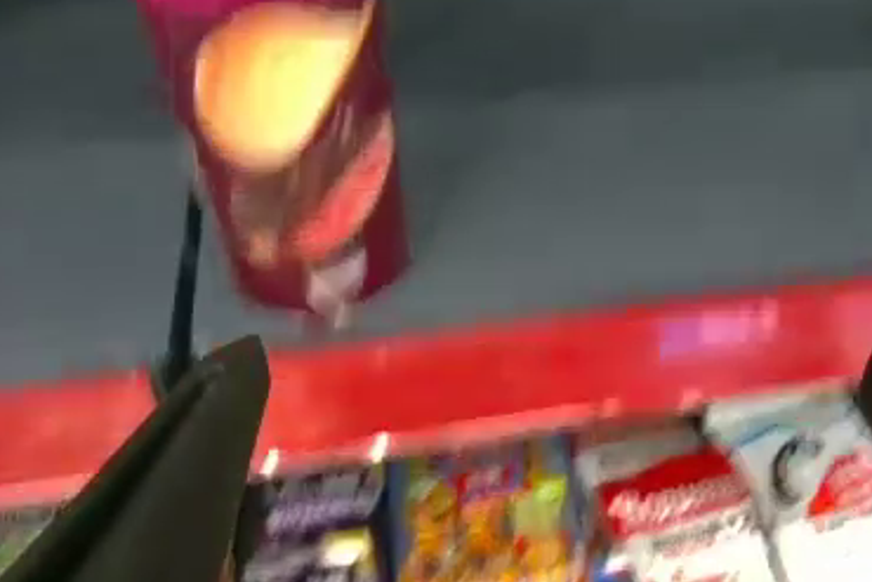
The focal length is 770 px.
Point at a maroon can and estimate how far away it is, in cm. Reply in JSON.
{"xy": [265, 27], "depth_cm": 19.0}
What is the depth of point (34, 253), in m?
0.28
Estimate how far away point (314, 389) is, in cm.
26.0
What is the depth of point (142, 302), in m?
0.27
